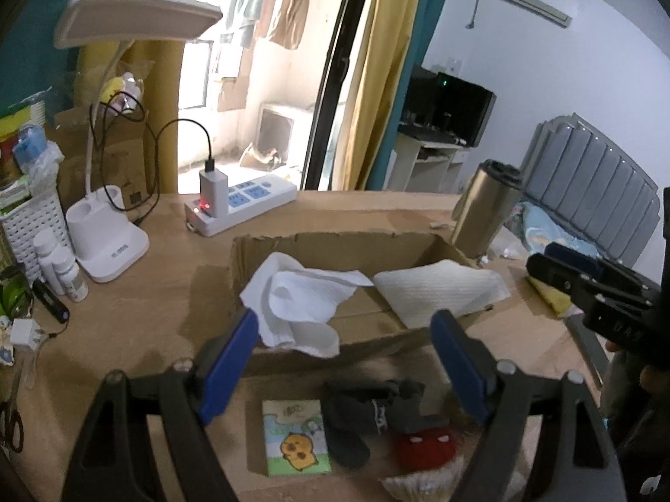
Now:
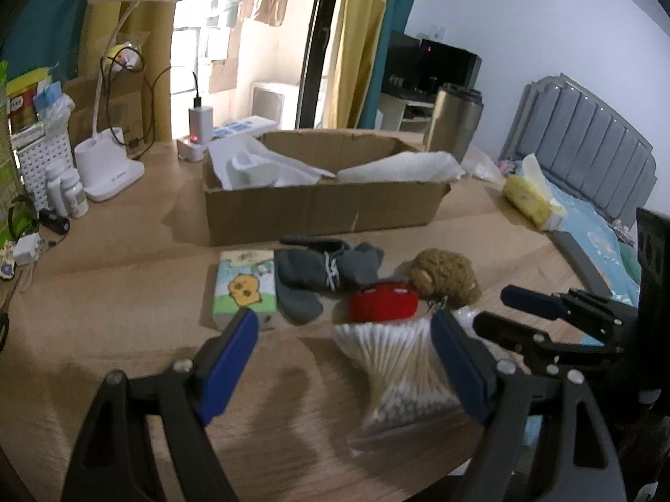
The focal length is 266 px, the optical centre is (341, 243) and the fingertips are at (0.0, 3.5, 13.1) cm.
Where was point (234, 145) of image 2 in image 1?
[268, 269]
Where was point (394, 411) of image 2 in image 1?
out of view
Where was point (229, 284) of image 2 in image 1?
[281, 445]
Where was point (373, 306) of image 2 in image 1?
[419, 456]
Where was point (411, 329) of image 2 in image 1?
[449, 472]
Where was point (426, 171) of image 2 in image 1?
[472, 292]
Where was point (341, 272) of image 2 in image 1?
[389, 423]
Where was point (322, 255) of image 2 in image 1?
[371, 407]
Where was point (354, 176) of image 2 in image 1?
[394, 287]
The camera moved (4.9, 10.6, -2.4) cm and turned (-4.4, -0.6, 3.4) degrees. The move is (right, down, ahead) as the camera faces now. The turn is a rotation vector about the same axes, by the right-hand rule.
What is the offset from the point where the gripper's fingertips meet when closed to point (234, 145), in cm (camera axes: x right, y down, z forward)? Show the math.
Same point in image 1: (268, 269)
Lens distortion: too large to triangulate
Estimated depth ≈ 22.1 cm
Right of the camera ≈ -10.0 cm
Down from the camera ≈ -9.2 cm
Offset = (right, down, depth) - fingertips = (-10.0, -9.2, 22.1) - (0.0, 3.5, 13.1) = (-10.0, -12.7, 9.0) cm
Between the fingers? no
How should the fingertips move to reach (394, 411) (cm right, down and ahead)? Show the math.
Same point in image 1: out of view, so can't triangulate
Estimated depth ≈ 13.0 cm
Right of the camera ≈ 3.0 cm
Down from the camera ≈ 9.7 cm
Offset = (right, down, depth) - fingertips = (3.0, 9.7, 13.0) - (0.0, 3.5, 13.1) = (3.0, 6.2, -0.1) cm
Between the fingers? no
